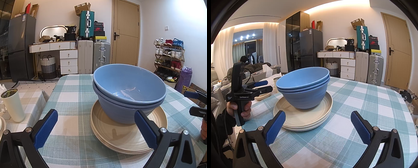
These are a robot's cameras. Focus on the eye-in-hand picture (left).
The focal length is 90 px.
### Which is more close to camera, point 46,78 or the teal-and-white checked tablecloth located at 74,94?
The teal-and-white checked tablecloth located at 74,94.

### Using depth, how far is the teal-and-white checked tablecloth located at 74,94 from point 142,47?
3.41 meters.

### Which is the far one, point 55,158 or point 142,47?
Point 142,47.

